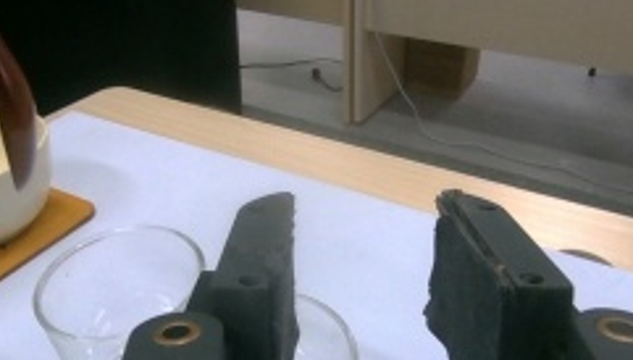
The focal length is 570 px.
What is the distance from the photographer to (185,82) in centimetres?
172.0

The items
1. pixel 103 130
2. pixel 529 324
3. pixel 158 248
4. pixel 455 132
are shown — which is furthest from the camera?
pixel 455 132

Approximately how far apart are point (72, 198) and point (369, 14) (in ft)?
4.756

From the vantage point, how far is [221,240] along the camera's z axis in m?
0.402

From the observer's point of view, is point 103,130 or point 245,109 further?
point 245,109

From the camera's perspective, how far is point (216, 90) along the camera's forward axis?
1676mm

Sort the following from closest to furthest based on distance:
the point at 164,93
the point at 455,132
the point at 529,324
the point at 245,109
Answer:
the point at 529,324 → the point at 164,93 → the point at 455,132 → the point at 245,109

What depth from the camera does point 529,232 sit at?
0.428 meters

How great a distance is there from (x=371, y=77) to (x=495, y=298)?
191.7 centimetres

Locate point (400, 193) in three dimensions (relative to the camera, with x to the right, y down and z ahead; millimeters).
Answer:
(70, 11, 476)

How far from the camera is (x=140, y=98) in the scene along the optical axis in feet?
2.161

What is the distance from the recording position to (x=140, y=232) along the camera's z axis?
0.276 metres

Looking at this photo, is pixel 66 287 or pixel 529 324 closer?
pixel 529 324

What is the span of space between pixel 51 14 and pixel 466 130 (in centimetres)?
127.8

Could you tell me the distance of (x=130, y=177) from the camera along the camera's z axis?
18.74 inches

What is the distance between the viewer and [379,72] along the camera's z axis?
198.0cm

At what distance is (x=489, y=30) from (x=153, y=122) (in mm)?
1224

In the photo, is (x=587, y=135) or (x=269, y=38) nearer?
(x=587, y=135)

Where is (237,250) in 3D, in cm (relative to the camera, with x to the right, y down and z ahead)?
(-1.2, 1.1, 8.4)

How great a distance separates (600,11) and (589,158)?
1.645 ft

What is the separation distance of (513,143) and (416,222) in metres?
1.529

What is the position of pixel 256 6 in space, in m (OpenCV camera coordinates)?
(-0.206, -0.589, 1.964)

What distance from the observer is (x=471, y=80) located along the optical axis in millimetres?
2223
